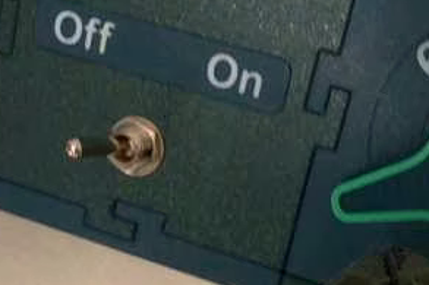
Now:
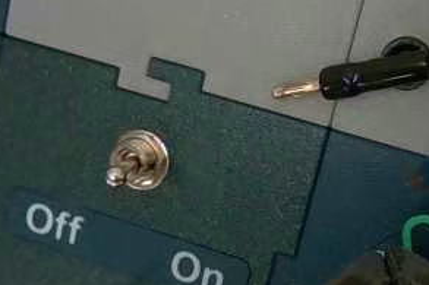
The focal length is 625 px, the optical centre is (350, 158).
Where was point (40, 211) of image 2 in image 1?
[68, 19]
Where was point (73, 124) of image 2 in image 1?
out of view
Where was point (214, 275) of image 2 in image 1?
[252, 78]
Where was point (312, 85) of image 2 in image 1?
out of view
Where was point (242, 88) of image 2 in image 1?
out of view
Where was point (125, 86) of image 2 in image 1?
out of view
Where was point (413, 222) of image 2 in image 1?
out of view
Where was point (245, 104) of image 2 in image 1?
out of view
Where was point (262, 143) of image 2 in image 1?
out of view
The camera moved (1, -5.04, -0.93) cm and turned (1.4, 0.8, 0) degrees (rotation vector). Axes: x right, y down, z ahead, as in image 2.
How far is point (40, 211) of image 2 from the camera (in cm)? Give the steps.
Match in image 1: (68, 19)
Lens distortion: small
Corrected for the turn = (68, 19) rotated by (-1.4, -0.8, 0) degrees = (59, 34)
Shift in y = 34 − 211 = -177 px
Pixels from centre = 34 − 158 = -124 px
Depth = (focal length × move down − pixels from centre × move ahead) ÷ shift = (625 × (-5.04) − (-124) × (-0.93)) ÷ (-177) = (-3150 − 115.32) ÷ (-177) = -3265.32 ÷ (-177) = 18.4 cm
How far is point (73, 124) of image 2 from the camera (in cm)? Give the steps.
Match in image 1: out of view, so can't triangulate
Depth ≈ 17.7 cm
